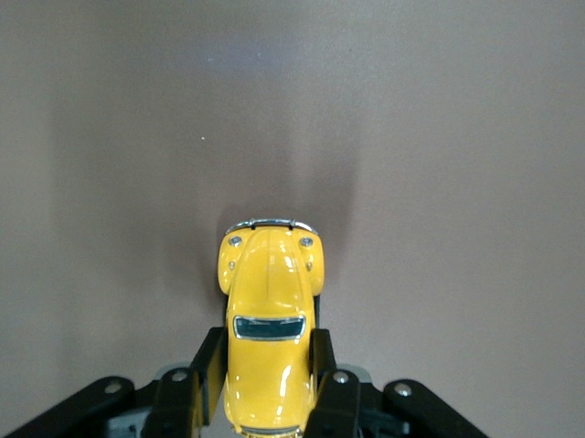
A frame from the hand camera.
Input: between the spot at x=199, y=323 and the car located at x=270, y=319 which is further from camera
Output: I think the spot at x=199, y=323.
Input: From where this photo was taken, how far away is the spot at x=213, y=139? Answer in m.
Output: The camera is 0.16 m from the spot at x=213, y=139.
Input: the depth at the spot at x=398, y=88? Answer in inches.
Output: The depth is 6 in.
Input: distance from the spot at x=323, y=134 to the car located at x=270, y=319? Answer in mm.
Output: It's about 85 mm.
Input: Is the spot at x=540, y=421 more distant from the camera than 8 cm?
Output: Yes.
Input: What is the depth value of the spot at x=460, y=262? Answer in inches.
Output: Around 7 in.
